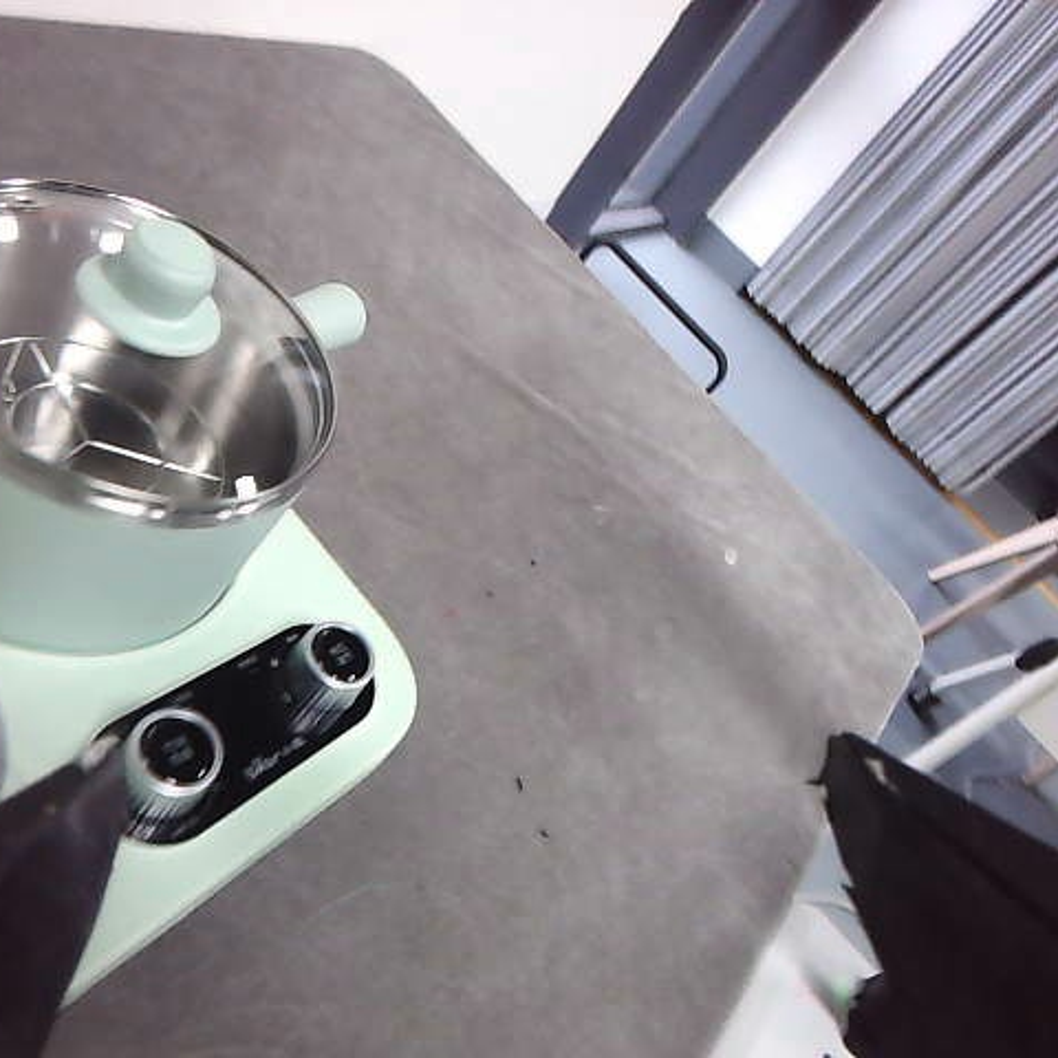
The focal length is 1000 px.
Before I do anything, I need to know how wide the mint-green knob at x=148, y=292 is.
4.1 centimeters
Find the distance between the mint-green knob at x=148, y=292 and the lid at x=87, y=336.
3.5 centimeters
How far does the camera sit from the mint-green knob at x=148, y=292?
33.0 centimeters
Give the depth of the lid at x=87, y=336 relative to the camera.
34.8 centimeters
